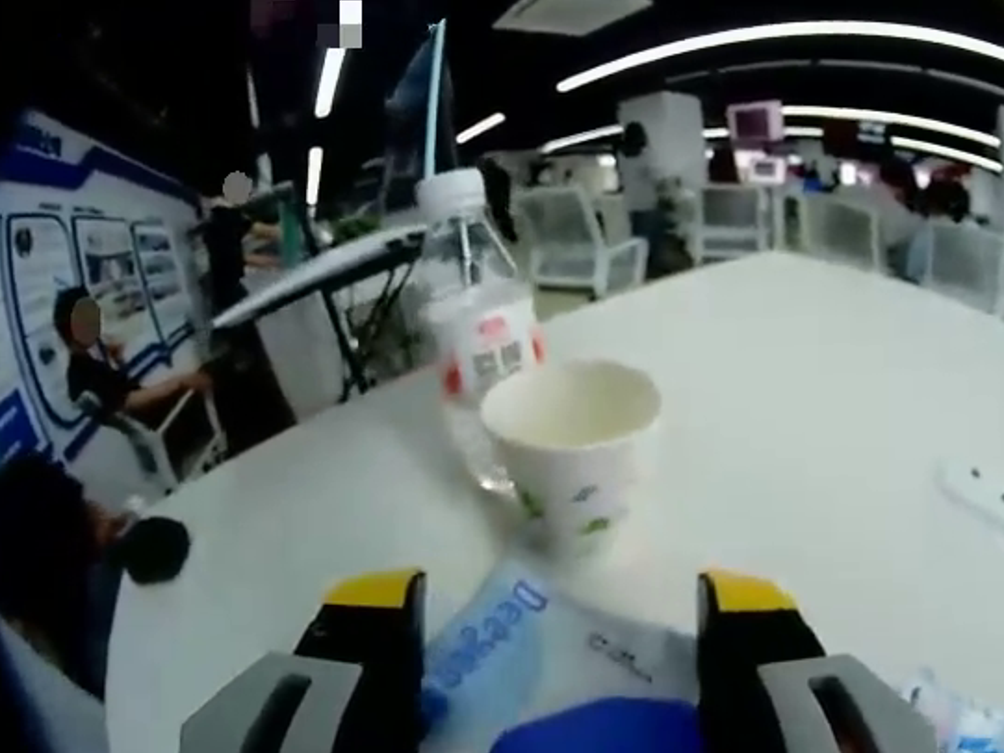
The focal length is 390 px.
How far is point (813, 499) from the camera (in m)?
0.18
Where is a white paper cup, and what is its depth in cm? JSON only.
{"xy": [570, 405], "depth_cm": 18.4}
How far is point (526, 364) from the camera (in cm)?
19.4
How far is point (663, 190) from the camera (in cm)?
281.9
